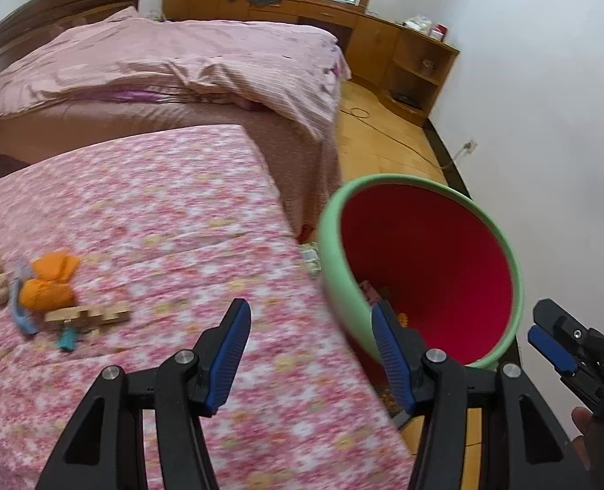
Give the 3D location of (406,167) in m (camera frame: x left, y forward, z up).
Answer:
(-0.631, 1.499, 0.469)

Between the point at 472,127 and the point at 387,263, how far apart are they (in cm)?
145.3

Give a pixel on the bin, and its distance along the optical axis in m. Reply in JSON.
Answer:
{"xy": [423, 270], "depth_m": 0.385}

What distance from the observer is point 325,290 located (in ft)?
0.707

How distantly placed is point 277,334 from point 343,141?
5.004 ft

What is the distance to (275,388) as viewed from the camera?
6.23 inches

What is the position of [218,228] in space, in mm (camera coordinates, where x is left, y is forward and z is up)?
(74, 229, 14)

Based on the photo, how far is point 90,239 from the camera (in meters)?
0.192

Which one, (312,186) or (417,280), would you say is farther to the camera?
(312,186)

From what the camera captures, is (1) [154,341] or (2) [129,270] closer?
(1) [154,341]

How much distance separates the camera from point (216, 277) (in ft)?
0.656

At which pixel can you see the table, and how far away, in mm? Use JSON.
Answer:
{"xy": [187, 218], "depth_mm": 230}

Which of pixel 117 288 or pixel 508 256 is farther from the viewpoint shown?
pixel 508 256

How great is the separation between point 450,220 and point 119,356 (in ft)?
1.269

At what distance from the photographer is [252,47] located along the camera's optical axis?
0.863m

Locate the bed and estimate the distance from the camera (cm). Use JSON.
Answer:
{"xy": [187, 65], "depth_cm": 57.1}

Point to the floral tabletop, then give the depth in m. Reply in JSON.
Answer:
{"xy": [165, 218], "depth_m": 0.225}

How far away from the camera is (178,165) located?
0.274 m

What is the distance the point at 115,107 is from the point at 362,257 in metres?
0.791

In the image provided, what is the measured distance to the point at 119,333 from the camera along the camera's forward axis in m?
0.154

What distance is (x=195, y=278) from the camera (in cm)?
19.5
